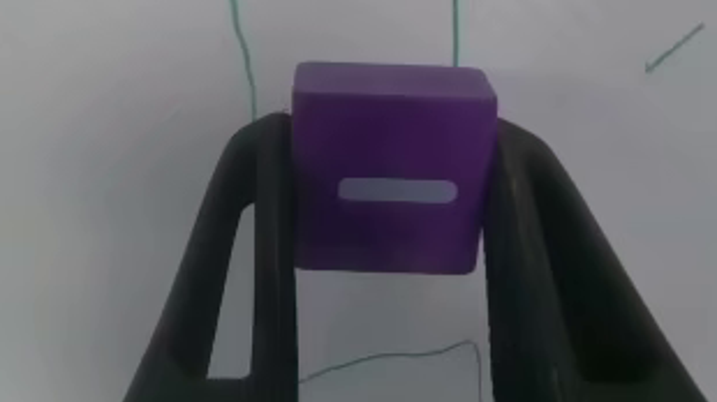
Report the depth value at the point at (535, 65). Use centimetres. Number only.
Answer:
15.6
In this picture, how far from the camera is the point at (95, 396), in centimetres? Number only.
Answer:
19.0
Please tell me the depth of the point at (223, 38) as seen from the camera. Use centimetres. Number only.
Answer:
14.9
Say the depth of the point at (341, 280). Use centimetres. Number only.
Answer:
17.8
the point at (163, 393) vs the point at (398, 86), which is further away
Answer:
point at (398, 86)
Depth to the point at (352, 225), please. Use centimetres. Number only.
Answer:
11.7
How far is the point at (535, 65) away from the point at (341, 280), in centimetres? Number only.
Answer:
6.6
